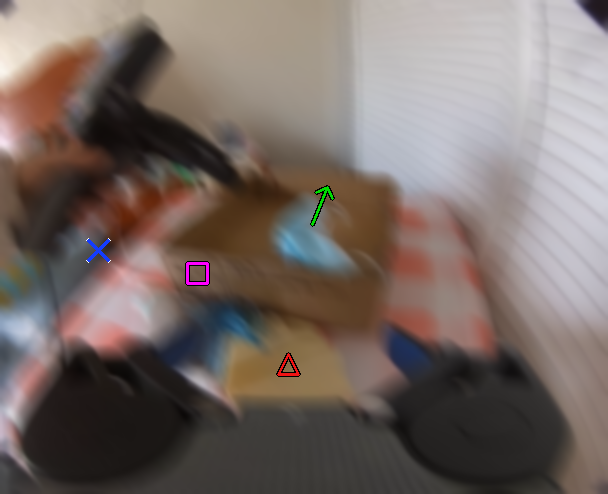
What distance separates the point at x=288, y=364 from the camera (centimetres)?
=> 22.6
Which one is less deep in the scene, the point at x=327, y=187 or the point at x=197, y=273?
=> point at x=197, y=273
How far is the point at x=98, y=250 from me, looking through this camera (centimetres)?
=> 65.7
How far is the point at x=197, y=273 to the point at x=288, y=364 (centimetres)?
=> 14.5
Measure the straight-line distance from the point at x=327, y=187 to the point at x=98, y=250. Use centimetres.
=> 63.9
